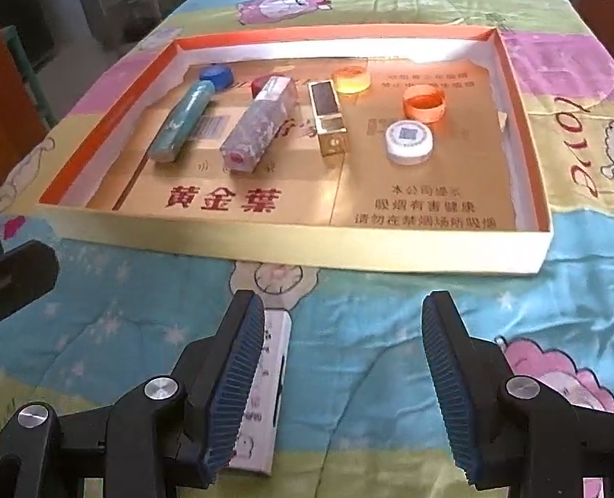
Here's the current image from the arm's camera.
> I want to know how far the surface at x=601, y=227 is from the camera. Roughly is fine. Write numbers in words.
Two hundred fourteen millimetres
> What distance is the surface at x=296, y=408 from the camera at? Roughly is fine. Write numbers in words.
One hundred eighty-six millimetres
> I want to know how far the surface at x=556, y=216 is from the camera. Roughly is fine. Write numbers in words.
Two hundred twenty-five millimetres
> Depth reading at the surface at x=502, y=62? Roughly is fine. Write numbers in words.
Two hundred ninety-three millimetres
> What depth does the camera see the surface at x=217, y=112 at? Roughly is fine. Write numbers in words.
Three hundred thirty-one millimetres
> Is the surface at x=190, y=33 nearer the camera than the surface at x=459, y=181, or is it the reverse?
The surface at x=459, y=181
